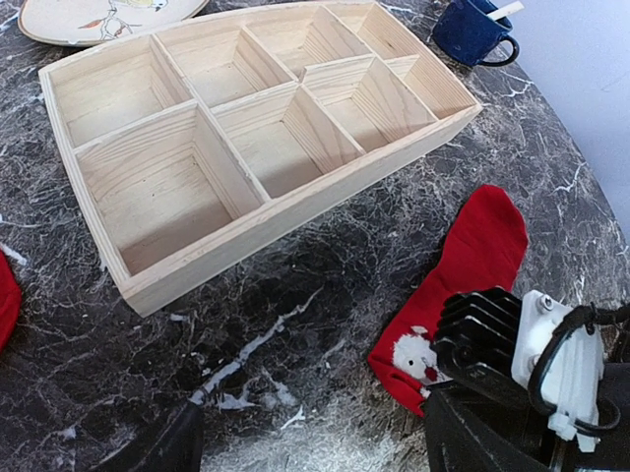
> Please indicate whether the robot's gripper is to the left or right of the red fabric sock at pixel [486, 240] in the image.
left
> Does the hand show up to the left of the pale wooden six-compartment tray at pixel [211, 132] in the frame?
no
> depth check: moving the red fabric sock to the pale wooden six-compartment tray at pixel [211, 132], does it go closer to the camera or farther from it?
closer
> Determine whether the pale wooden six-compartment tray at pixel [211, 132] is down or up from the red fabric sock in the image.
up
